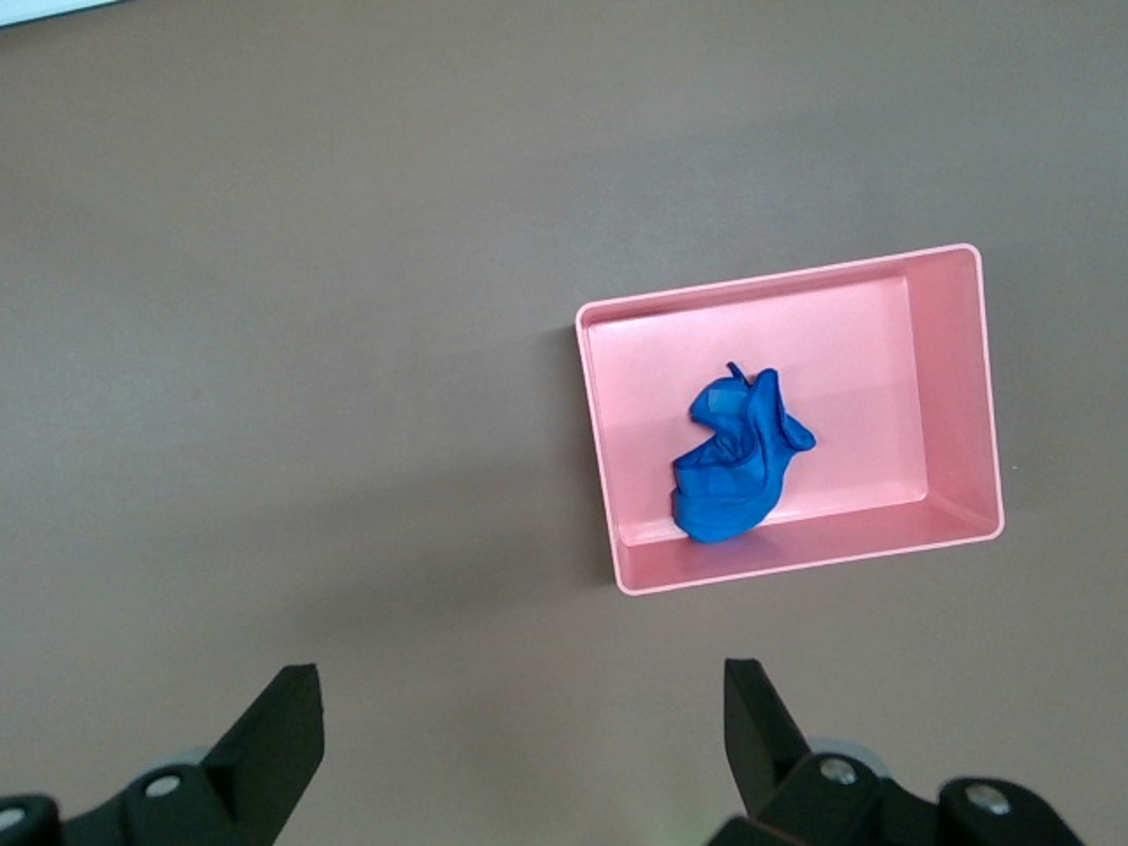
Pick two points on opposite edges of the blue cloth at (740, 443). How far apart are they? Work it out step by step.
True size ≈ 15.7 cm
Edge pixels: (685, 530), (778, 385)
Apparent size = sqrt((778 - 685)^2 + (530 - 385)^2) = 172 px
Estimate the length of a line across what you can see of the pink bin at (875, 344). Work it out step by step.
True size ≈ 33.0 cm
Edge pixels: (597, 450), (989, 389)
Apparent size = sqrt((989 - 597)^2 + (450 - 389)^2) = 397 px
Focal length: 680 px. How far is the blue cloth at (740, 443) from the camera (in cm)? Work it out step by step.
Depth = focal length * true size / apparent size = 680 * 15.7 / 172 = 62.1 cm
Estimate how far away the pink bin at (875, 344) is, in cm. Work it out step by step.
Depth = focal length * true size / apparent size = 680 * 33.0 / 397 = 56.5 cm
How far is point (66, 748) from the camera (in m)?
0.686
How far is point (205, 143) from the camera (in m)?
0.613
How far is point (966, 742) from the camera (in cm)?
67.5
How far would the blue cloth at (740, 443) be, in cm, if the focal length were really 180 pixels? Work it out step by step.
Depth = focal length * true size / apparent size = 180 * 15.7 / 172 = 16.4 cm
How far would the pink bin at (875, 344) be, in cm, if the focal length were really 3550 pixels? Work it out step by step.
Depth = focal length * true size / apparent size = 3550 * 33.0 / 397 = 295.1 cm
